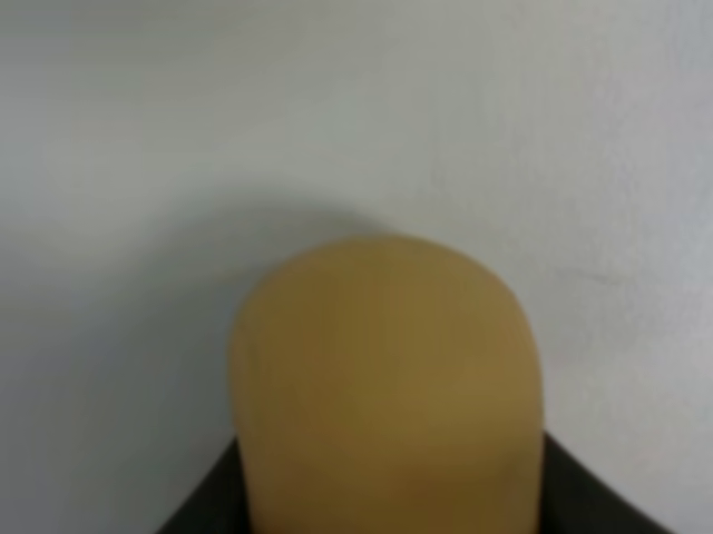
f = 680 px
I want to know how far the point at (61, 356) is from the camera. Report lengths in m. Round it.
~0.14 meters
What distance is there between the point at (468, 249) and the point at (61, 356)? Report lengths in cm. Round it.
~9 centimeters
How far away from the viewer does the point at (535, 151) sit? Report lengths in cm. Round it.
~14 centimeters
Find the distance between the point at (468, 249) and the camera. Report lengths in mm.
~136 millimeters
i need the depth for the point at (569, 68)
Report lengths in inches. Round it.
~5 inches
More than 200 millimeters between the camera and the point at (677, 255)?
No
